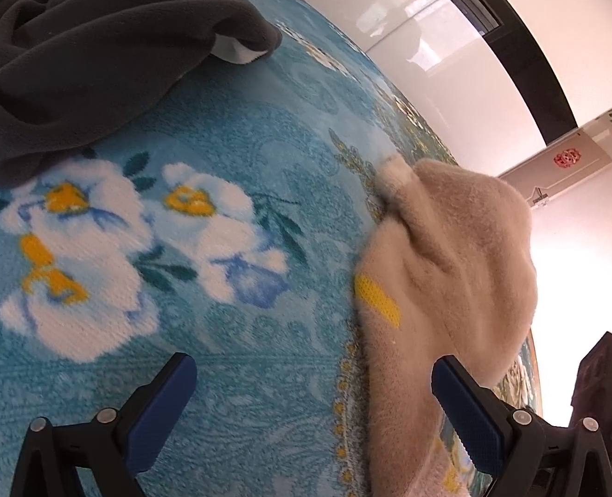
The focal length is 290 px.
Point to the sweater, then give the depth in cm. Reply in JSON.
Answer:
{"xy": [446, 279], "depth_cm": 23.9}

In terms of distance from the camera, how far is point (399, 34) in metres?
1.060

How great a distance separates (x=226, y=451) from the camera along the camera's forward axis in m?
0.101

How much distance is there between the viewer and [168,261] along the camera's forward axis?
0.131 metres

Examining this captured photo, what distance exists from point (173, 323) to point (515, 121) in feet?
5.859

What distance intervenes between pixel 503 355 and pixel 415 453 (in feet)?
0.501

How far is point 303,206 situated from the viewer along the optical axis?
0.223 metres

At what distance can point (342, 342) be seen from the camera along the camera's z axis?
0.589 ft

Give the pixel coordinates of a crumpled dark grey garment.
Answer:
(75, 52)

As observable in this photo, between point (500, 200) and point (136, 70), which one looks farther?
point (500, 200)

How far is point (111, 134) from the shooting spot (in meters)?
0.138

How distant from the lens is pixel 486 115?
1.210m

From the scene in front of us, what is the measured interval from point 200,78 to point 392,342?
0.270 meters

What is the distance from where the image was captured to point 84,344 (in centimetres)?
8.7

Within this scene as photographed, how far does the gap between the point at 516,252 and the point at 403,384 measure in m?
0.232

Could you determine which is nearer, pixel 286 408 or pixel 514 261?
pixel 286 408

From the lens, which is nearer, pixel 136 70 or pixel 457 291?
pixel 136 70

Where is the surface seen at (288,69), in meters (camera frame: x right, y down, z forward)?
(-0.026, -0.259, 0.352)

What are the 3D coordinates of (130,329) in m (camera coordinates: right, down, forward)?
(-0.077, 0.034, 0.104)
